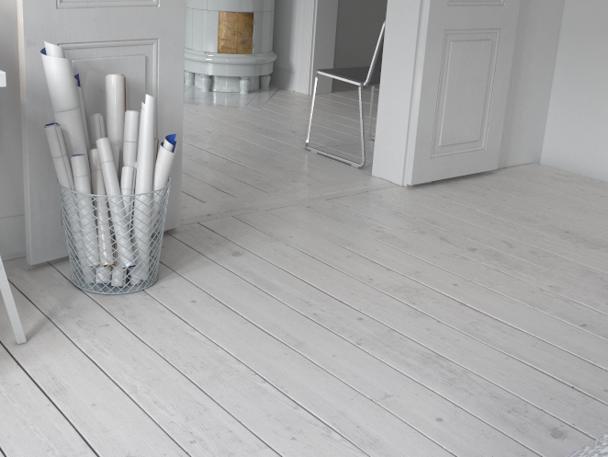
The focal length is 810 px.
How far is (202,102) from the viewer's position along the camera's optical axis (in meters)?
5.87

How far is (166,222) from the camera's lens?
3171 mm

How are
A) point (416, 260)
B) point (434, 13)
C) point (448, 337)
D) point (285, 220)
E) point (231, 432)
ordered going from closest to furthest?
point (231, 432)
point (448, 337)
point (416, 260)
point (285, 220)
point (434, 13)

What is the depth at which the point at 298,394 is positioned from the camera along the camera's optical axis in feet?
7.03

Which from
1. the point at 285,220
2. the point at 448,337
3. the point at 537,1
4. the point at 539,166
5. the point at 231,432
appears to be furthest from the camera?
the point at 539,166

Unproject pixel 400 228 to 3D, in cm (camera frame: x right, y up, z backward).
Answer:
(41, 0, -347)

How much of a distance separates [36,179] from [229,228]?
888 mm

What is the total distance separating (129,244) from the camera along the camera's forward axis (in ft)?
8.63

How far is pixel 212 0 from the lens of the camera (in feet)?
19.7

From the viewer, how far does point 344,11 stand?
748 cm

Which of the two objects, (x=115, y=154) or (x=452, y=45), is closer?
(x=115, y=154)

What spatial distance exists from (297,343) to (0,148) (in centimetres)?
123

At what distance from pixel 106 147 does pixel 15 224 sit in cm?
50

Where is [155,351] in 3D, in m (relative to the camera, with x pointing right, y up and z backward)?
(-0.42, -0.35, -2.31)

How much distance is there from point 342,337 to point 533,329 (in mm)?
622

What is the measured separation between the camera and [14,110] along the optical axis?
271 centimetres

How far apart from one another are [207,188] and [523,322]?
68.0 inches

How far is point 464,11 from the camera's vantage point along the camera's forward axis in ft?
12.8

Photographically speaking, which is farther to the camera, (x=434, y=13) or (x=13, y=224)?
(x=434, y=13)

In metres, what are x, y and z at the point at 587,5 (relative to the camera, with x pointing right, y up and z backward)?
(1.51, 1.19, -4.39)

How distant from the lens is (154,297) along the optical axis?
2.64 m

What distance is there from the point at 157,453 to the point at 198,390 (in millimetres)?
287

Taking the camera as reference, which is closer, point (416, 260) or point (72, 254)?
point (72, 254)
